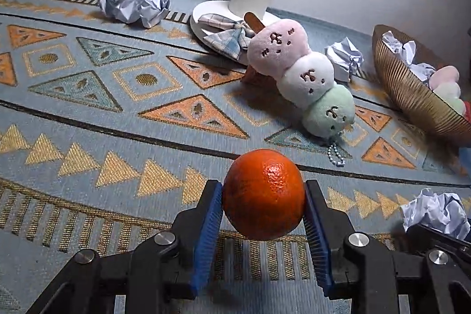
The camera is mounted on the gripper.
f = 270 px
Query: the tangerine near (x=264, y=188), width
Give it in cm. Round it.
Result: about 3 cm
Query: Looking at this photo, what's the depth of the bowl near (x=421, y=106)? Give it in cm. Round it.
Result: about 29 cm
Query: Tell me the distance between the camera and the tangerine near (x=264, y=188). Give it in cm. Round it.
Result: about 10 cm
